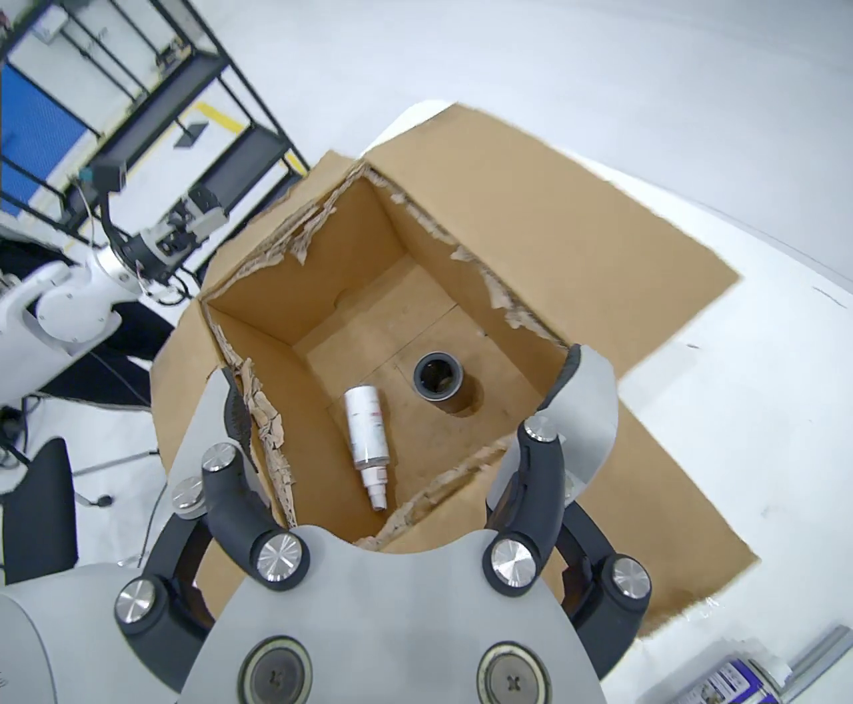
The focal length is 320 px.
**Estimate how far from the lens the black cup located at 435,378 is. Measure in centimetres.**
34.1 cm.

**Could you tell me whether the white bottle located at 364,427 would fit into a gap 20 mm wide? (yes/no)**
No.

